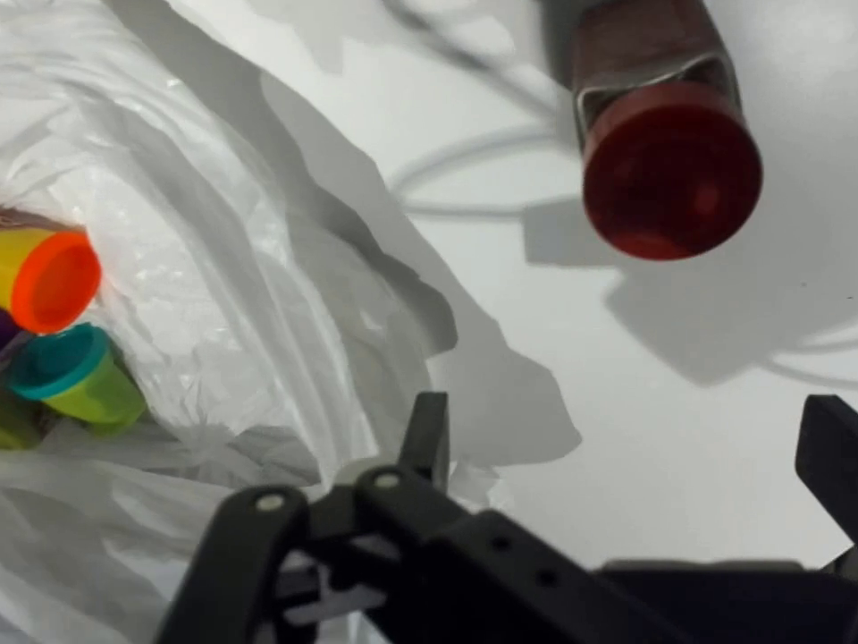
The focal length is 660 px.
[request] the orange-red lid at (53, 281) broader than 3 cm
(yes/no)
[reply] yes
